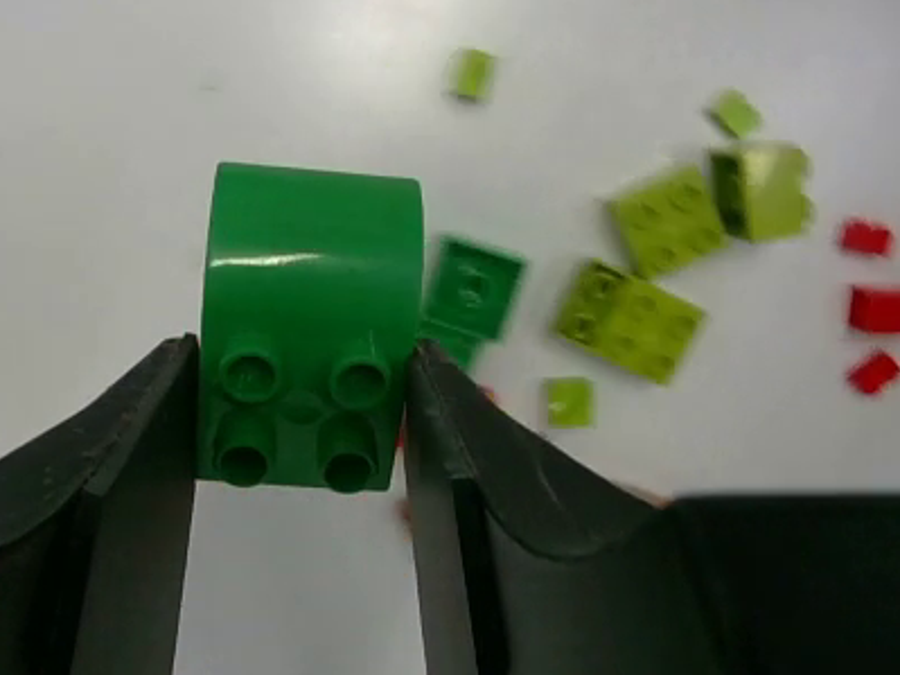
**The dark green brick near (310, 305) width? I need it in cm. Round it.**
About 3 centimetres across.

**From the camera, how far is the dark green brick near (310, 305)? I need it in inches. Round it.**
5 inches or so.

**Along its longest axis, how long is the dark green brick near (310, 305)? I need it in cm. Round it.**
5 centimetres.

